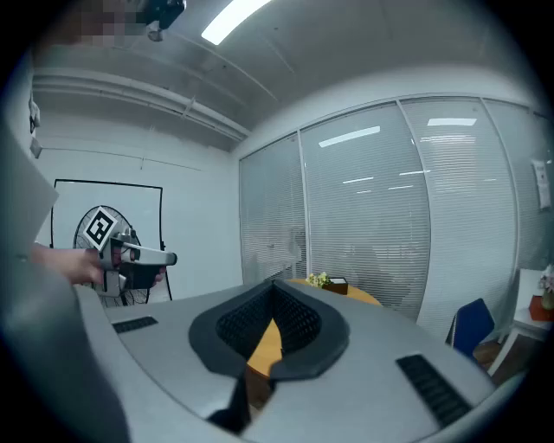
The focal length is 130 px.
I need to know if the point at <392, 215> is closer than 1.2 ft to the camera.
No
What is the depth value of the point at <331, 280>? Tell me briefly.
Looks like 3.0 ft.
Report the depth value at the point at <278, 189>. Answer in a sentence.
It's roughly 5.4 ft from the lens.
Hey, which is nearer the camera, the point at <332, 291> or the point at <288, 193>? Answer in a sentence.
The nearer one is the point at <332, 291>.
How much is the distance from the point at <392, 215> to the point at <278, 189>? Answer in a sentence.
It comes to 4.1 ft.
